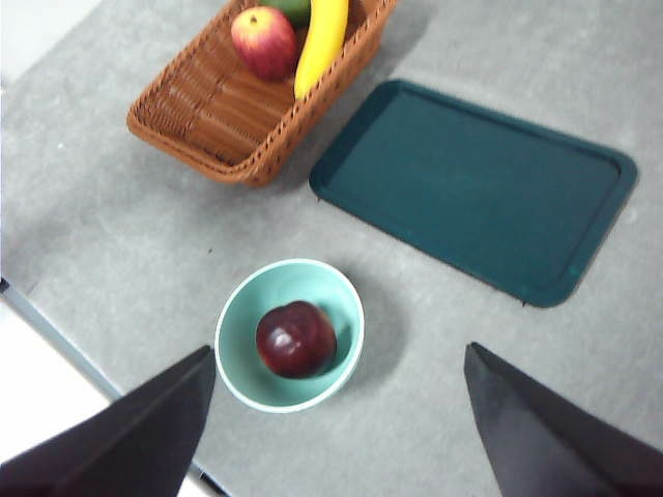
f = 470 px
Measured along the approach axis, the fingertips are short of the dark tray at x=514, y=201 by 29.7 cm.
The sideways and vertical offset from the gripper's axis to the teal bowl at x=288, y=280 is 4.4 cm left and 9.9 cm down.
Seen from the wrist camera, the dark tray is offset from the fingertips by 15.4 cm right.
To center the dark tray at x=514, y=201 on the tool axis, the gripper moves 15.4 cm right and 4.0 cm down.
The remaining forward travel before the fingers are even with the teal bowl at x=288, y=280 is 25.7 cm.
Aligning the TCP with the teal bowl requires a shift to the left.
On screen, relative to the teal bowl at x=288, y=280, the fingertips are lower.
